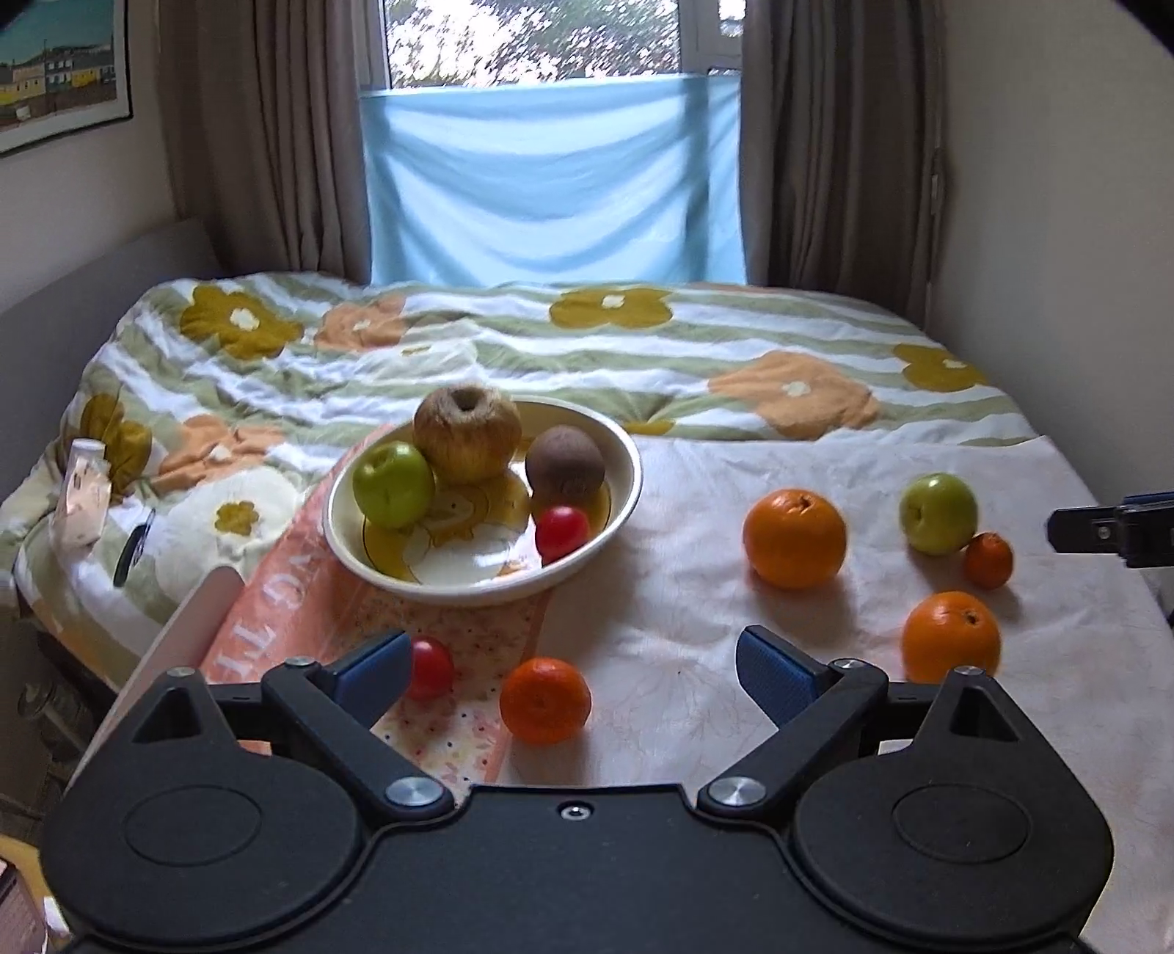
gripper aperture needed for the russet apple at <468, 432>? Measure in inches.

2.8 in

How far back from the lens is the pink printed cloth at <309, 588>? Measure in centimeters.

31.0 cm

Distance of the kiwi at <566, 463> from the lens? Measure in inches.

13.0 in

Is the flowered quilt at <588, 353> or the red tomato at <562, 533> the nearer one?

the red tomato

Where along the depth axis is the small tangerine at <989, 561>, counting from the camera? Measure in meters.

0.264 m

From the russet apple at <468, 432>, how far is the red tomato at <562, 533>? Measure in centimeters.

9.1 cm

